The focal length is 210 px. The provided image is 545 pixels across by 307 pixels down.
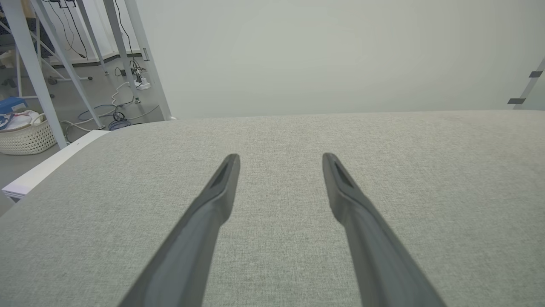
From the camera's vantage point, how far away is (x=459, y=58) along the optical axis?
1.901ft

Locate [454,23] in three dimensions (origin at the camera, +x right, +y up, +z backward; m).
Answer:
(0.481, 0.326, -0.527)

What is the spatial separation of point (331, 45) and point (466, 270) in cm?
54.6

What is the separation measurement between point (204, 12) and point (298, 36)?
247mm

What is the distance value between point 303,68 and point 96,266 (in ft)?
1.92

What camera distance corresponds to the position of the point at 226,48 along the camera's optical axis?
562mm

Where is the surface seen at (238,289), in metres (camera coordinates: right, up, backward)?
(-0.028, -0.114, -0.162)

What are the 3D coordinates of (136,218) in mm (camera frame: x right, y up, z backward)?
(-146, -78, -217)

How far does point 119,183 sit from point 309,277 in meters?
0.26

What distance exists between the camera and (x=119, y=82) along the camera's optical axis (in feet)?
6.11

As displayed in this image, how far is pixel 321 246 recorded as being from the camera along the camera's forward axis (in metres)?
0.19

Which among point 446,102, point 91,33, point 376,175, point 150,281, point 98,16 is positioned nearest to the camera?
point 150,281

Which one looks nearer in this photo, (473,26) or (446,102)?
(473,26)

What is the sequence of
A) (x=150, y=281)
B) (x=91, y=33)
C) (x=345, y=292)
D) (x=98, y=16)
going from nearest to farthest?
1. (x=150, y=281)
2. (x=345, y=292)
3. (x=91, y=33)
4. (x=98, y=16)

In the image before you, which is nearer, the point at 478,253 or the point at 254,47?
the point at 478,253

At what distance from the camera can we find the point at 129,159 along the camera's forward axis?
0.31m

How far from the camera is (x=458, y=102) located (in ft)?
2.16

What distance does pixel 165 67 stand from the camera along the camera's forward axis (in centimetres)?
59.2

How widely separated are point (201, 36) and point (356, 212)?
60.8 cm

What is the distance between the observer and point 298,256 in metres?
0.18

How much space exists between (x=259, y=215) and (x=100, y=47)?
3.05 m

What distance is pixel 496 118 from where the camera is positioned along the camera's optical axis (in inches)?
15.43

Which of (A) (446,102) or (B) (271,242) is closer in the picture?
(B) (271,242)
